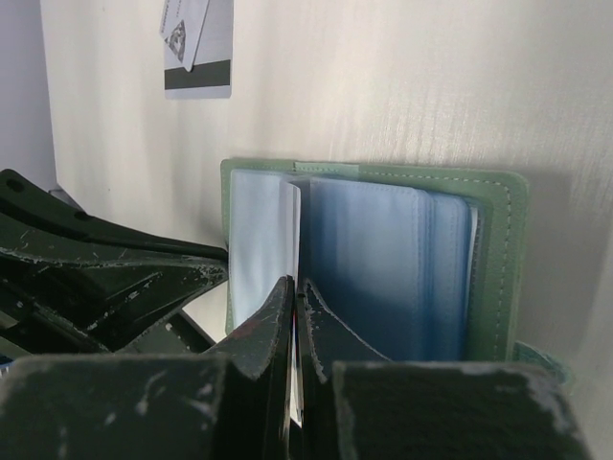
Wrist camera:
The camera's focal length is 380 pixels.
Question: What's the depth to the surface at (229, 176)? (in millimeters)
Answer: 208 millimeters.

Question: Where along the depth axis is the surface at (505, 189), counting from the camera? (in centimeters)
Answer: 10 centimeters.

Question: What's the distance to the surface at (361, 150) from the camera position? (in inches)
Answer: 5 inches.

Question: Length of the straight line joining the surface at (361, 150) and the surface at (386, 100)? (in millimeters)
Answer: 20 millimeters.

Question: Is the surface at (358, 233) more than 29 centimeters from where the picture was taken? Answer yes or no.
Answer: No.

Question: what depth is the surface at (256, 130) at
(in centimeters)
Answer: 19 centimeters.

